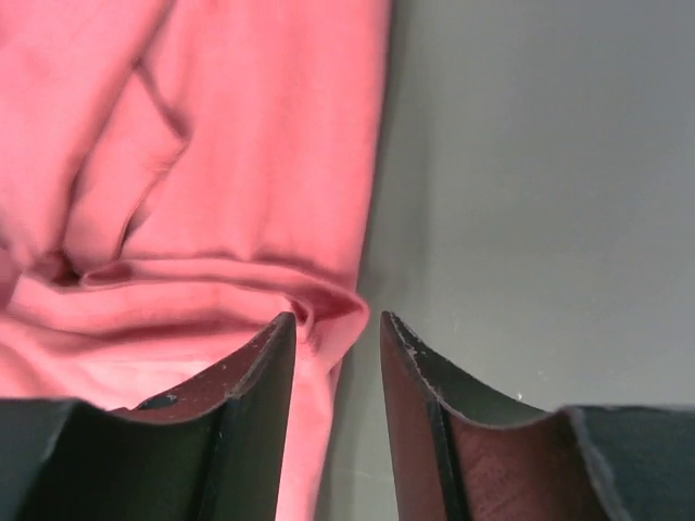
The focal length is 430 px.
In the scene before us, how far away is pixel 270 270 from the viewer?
7.70 inches

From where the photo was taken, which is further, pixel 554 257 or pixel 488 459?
pixel 554 257

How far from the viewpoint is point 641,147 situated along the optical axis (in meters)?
0.15

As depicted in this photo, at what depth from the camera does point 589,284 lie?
0.17 meters

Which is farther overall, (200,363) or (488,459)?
(200,363)

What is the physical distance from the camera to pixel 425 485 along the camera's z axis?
73mm

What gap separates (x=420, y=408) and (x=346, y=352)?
0.443 feet

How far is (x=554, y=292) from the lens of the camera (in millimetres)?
177

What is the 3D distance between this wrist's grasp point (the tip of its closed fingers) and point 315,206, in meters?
0.06

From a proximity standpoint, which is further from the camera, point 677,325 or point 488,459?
point 677,325

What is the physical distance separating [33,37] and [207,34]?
0.08 m

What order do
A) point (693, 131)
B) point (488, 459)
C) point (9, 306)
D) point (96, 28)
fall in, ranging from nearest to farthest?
1. point (488, 459)
2. point (693, 131)
3. point (96, 28)
4. point (9, 306)

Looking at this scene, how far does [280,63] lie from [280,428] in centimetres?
14.0

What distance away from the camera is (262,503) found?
9.0cm

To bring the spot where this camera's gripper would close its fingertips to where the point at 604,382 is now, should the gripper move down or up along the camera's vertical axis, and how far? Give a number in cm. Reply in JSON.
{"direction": "down", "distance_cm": 3.1}

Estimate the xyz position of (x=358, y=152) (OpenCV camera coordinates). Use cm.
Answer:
(0.5, -4.6, 17.6)

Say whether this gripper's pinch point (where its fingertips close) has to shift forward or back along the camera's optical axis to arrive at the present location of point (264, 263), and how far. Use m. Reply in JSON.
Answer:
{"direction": "forward", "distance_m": 0.048}

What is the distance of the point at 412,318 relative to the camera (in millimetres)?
196

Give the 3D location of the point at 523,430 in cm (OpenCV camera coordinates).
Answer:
(1.7, 1.6, 4.1)

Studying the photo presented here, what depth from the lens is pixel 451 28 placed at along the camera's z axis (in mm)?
159

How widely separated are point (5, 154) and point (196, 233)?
95 millimetres

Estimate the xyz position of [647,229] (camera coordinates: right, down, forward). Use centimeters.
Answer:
(11.6, -1.3, 16.2)

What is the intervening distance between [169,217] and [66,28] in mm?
86

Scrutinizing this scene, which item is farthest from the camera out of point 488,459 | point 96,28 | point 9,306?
point 9,306

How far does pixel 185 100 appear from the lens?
182 millimetres

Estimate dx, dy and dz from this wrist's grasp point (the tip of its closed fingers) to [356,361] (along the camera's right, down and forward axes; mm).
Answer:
(8, 28, 61)

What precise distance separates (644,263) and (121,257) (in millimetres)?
235
